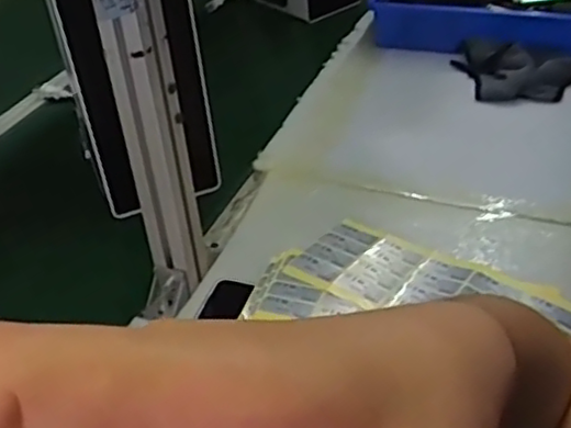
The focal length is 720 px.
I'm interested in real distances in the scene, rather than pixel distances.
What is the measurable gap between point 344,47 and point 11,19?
78.8cm

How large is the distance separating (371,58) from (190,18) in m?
0.480

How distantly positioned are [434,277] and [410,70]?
54.0 centimetres

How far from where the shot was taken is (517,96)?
3.368ft

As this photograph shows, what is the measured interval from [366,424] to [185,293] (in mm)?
623

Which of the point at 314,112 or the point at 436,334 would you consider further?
the point at 314,112

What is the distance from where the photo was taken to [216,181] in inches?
36.31

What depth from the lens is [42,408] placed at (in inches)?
4.04

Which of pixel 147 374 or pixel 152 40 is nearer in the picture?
pixel 147 374

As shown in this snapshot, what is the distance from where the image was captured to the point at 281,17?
1.382 meters

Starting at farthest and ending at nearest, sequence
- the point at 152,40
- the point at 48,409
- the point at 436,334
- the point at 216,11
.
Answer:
the point at 216,11 > the point at 152,40 > the point at 436,334 > the point at 48,409

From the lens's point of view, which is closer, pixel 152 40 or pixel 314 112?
pixel 152 40

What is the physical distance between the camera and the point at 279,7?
4.614ft

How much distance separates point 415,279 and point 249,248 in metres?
0.184

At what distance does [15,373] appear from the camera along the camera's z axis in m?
0.101

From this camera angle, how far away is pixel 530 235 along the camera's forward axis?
78.5cm

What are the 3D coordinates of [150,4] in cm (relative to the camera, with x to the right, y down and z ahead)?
(-11.2, -17.4, 59.5)

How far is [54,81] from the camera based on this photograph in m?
1.174

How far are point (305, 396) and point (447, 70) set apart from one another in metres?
1.056

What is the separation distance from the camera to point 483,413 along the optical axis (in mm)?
162

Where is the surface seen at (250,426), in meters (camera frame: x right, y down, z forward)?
(-0.006, 0.035, 0.118)

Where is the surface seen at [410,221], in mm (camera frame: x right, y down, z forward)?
(142, 8, 813)

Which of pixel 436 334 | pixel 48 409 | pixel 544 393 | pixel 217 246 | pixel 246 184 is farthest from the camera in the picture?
pixel 246 184
